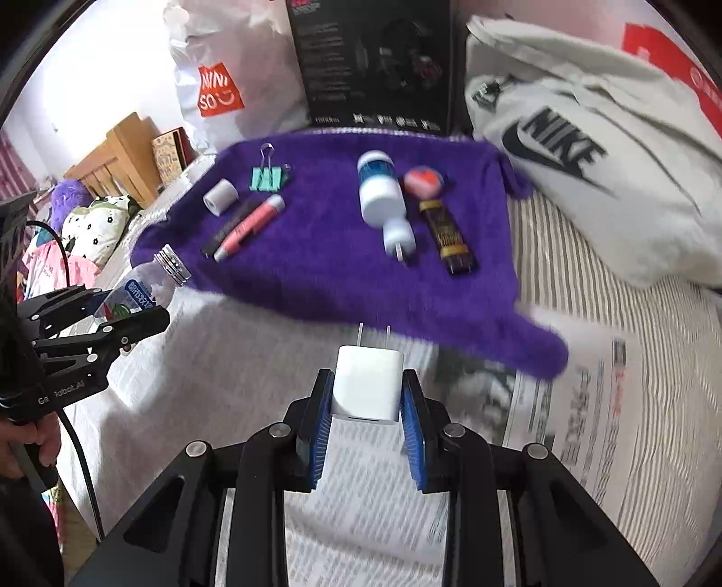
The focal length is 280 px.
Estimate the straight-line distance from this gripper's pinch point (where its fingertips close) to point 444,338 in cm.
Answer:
6.0

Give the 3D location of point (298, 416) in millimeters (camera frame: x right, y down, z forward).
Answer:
(-23, 37, 86)

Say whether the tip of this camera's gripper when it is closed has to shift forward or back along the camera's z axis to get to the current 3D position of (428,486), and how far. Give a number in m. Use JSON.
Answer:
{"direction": "back", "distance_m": 0.066}

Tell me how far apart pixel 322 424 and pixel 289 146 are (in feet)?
1.067

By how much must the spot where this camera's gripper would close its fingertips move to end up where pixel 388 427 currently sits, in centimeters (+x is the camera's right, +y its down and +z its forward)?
(1.2, 3.5, 2.5)

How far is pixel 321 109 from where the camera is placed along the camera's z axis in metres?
0.335

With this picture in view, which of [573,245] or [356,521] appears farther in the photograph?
[573,245]

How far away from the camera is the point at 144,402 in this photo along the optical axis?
6.60 inches

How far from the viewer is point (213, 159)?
37.2 cm

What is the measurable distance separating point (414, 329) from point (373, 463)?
0.085 meters

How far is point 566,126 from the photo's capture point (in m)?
0.164

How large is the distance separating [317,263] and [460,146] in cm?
19.1

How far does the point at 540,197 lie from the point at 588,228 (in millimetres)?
72

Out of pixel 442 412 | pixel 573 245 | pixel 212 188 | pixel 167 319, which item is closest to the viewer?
pixel 442 412

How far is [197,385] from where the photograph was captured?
0.581ft

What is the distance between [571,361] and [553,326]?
0.030 meters

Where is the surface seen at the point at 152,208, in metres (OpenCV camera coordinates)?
(-0.347, -0.159, 0.330)

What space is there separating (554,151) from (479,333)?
20.2 centimetres

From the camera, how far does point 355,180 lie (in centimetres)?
26.8

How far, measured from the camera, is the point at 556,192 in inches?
8.35

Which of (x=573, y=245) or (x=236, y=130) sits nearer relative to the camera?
(x=573, y=245)

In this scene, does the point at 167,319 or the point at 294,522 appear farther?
the point at 167,319

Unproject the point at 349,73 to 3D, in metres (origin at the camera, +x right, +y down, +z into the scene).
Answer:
(-0.023, -0.311, 0.273)

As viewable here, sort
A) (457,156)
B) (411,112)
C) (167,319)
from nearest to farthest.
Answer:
(167,319) → (457,156) → (411,112)

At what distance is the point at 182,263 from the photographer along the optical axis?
0.519ft

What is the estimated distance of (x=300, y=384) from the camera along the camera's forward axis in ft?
0.568

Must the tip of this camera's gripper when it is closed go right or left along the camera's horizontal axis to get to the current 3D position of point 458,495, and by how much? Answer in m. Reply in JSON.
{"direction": "right", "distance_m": 0.021}
